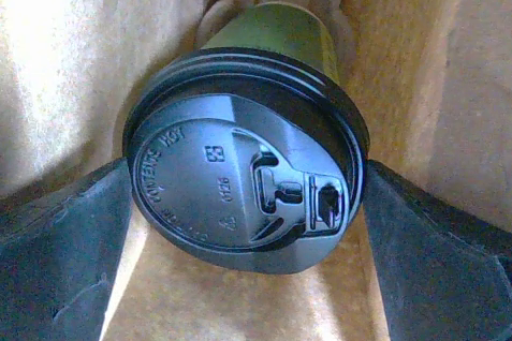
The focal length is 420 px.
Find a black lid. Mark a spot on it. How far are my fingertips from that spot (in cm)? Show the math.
Where the fingertips would meet: pixel (246, 170), depth ≈ 14.9 cm
Black lid: pixel (247, 144), depth ≈ 12.6 cm
Ahead = object depth - fingertip depth = 12.6 - 14.9 = -2.3 cm
Right of the fingertips ≈ 0.1 cm
Down from the fingertips ≈ -1.1 cm
Total distance = √(ahead² + right² + down²) = √((-2.3)² + 0.1² + (-1.1)²) = 2.6 cm
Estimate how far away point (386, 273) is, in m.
0.11
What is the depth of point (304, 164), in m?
0.12
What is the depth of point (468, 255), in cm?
7.0
